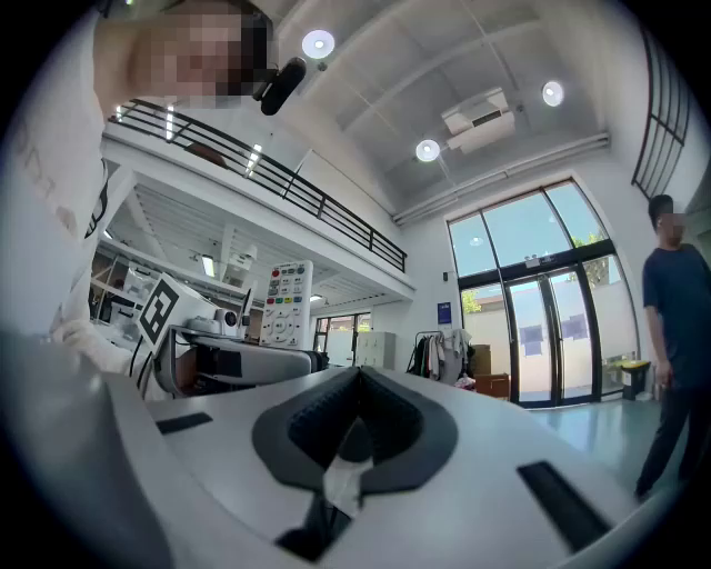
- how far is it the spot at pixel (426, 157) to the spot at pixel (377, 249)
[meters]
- approx. 2.468 meters
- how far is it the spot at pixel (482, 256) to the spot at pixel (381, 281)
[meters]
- approx. 2.548 meters
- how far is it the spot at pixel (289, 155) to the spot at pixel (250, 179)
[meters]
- approx. 2.462 meters
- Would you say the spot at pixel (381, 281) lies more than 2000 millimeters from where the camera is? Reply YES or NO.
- YES
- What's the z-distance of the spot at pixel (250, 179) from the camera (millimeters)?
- approx. 2045 millimeters
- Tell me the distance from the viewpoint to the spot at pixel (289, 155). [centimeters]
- approx. 363.4 centimeters
